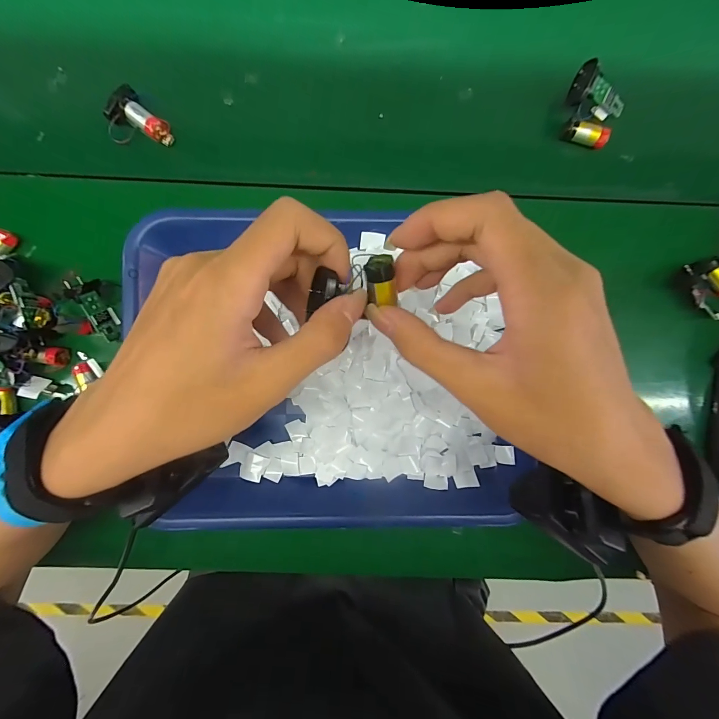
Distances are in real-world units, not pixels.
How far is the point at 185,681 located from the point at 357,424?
0.654 feet

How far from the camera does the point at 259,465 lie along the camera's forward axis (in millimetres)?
299

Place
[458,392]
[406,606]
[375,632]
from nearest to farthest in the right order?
[458,392] < [375,632] < [406,606]

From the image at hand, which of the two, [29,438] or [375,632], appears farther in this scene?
[375,632]

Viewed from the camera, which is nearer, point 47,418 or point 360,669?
point 47,418

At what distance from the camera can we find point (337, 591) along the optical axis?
305 millimetres

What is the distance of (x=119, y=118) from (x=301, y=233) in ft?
0.95

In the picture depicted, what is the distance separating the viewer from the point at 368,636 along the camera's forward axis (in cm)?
26.8

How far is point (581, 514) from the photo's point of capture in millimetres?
191

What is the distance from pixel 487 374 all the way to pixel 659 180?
1.074 ft

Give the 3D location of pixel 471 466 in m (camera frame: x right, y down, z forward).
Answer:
(0.099, 0.094, 0.304)

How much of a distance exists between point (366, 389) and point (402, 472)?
8.0cm

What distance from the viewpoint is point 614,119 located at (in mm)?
307

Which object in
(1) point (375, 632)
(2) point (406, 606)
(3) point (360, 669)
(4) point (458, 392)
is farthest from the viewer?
(2) point (406, 606)

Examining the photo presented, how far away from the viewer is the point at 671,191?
31.7cm

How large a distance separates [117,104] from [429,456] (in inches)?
15.87

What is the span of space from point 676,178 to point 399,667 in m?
0.48

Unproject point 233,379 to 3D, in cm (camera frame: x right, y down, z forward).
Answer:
(-5.0, 0.8, 13.7)

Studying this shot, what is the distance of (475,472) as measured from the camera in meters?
0.30

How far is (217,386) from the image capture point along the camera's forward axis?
13.5cm

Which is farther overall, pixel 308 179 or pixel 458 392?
pixel 308 179

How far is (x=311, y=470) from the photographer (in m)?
0.30

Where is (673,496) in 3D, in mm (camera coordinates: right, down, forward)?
(150, 65, 163)
